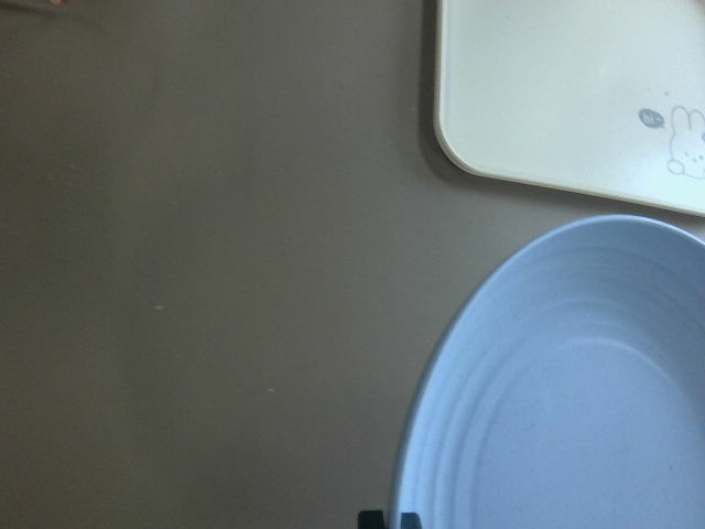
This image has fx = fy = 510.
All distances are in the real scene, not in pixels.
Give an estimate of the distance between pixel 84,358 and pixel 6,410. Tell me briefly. ~3.8 centimetres
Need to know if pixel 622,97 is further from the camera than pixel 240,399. yes
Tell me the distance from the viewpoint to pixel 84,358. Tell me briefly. Around 24.6 centimetres.
